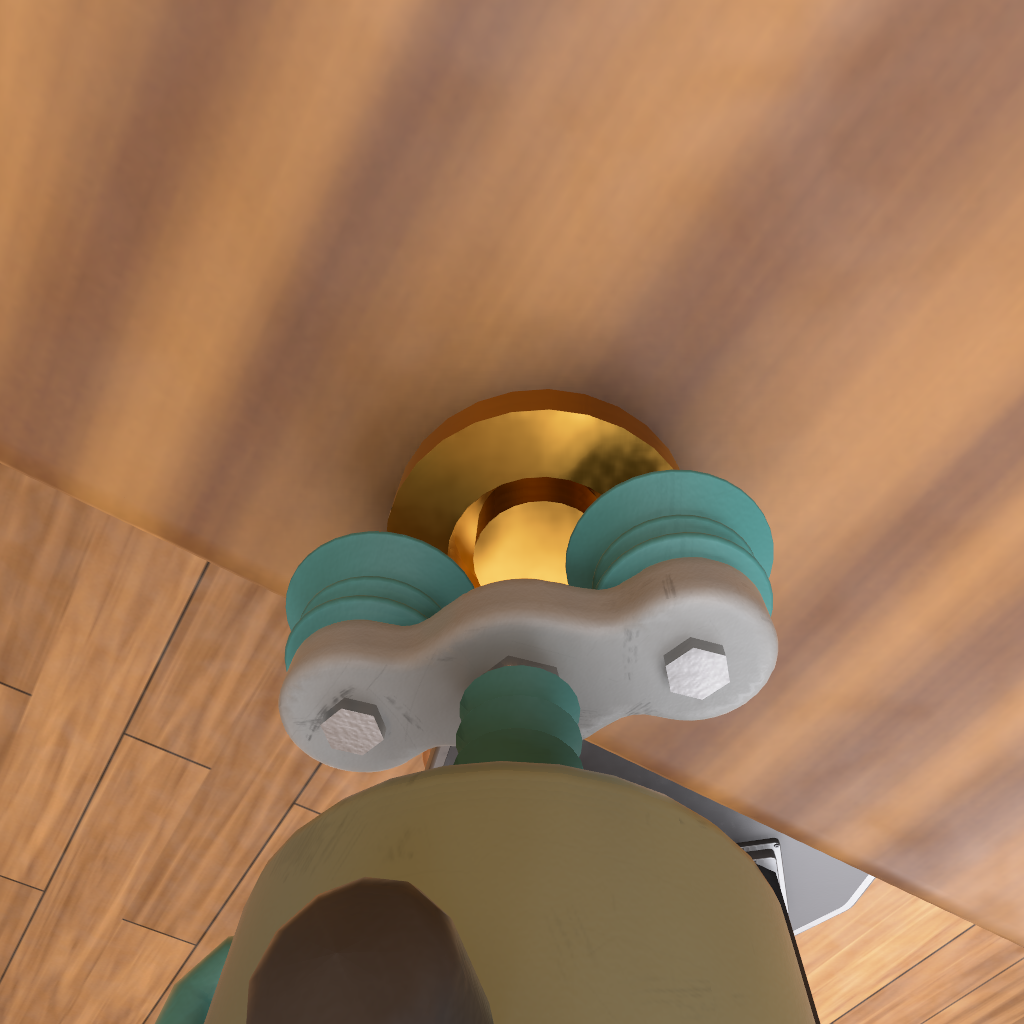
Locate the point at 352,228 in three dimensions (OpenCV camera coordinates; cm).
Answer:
(-2.7, -4.8, 13.6)

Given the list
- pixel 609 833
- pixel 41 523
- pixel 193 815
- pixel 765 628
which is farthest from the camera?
pixel 193 815

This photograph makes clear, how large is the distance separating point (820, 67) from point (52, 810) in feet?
5.024

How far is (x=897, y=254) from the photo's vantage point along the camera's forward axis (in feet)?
0.447

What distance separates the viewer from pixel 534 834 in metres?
0.060

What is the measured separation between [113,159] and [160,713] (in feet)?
3.997

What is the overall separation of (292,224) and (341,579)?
0.060m

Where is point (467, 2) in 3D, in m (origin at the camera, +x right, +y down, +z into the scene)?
(-0.007, -0.075, 0.120)

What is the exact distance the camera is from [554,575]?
0.155m

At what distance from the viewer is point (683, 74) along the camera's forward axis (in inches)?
4.88

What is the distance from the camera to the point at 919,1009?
1522 millimetres

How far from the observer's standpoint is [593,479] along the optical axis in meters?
0.145

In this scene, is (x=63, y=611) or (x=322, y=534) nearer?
(x=322, y=534)

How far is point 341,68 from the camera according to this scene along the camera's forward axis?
0.125 m

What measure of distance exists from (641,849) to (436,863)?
15 mm

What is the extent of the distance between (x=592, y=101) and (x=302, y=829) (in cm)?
11.1

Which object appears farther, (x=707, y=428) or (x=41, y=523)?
(x=41, y=523)

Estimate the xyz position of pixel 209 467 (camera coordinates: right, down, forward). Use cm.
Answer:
(-5.9, -0.9, 15.9)

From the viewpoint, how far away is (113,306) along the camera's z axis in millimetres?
144

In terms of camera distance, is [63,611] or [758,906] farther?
[63,611]

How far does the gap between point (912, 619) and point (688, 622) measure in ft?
0.303

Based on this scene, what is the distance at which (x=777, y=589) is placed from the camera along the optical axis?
17.0cm

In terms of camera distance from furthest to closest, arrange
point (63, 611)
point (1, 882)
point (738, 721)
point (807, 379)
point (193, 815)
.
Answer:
point (1, 882)
point (193, 815)
point (63, 611)
point (738, 721)
point (807, 379)
